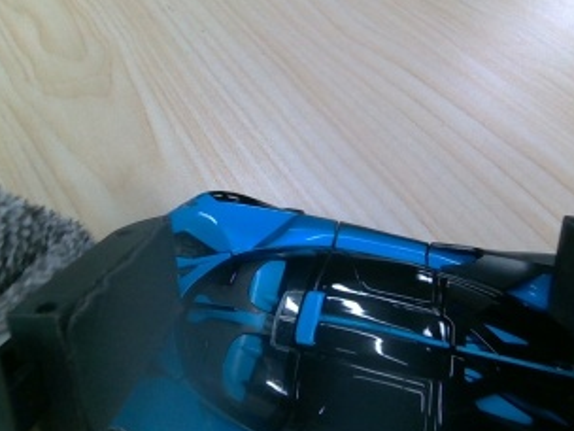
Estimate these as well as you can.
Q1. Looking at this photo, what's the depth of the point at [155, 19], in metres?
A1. 0.206 metres

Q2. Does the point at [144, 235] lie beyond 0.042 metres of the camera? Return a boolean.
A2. true

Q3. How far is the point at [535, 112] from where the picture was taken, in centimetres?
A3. 15.7 centimetres

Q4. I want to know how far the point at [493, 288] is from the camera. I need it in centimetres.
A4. 8.8 centimetres

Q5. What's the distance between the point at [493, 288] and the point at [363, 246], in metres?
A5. 0.031 metres

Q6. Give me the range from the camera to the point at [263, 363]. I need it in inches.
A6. 3.0 inches

